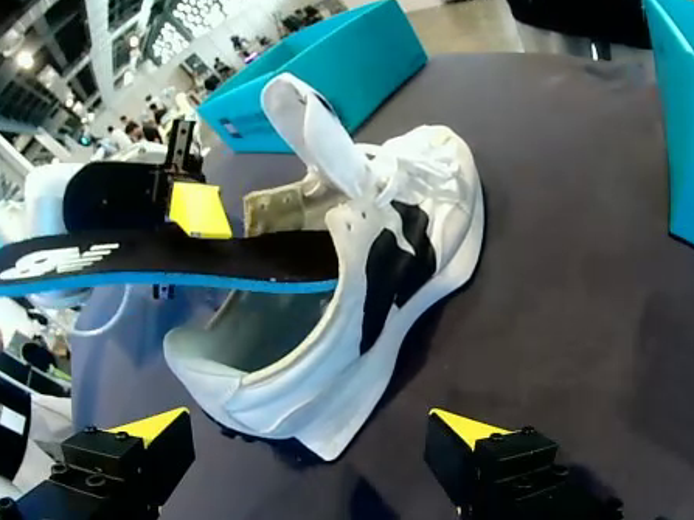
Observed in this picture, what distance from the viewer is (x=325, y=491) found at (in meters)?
0.175

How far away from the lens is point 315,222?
202 millimetres

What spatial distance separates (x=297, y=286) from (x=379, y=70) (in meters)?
0.444

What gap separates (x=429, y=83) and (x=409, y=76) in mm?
54

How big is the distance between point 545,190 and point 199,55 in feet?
24.874

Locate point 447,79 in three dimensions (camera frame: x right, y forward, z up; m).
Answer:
(0.162, 0.436, 0.281)

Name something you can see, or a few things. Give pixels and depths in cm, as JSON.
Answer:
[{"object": "insole", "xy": [149, 260], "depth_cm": 11.4}, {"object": "shoe", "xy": [404, 250], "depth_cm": 19.3}]

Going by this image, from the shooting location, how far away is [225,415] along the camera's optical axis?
148 millimetres

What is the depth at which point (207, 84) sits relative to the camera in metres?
5.854

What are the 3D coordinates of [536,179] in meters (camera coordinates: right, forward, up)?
(0.170, 0.251, 0.075)

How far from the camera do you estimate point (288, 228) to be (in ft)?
0.652

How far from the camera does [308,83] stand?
380 mm

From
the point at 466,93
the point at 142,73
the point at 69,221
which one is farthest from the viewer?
the point at 142,73

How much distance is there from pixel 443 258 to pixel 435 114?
265 mm

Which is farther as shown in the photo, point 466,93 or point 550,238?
point 466,93

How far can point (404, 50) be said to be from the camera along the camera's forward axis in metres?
0.470

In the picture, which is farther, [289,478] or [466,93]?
[466,93]

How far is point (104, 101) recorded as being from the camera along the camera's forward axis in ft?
16.262
